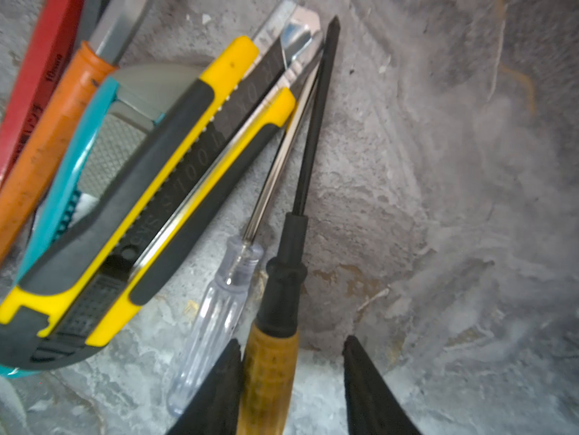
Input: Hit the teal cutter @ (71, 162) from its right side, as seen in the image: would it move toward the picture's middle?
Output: no
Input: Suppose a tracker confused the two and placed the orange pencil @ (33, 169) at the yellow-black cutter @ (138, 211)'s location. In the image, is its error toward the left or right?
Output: right
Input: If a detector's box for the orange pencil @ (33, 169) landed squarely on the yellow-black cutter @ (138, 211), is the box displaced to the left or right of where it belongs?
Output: right
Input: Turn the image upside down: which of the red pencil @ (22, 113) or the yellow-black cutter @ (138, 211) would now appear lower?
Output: the red pencil
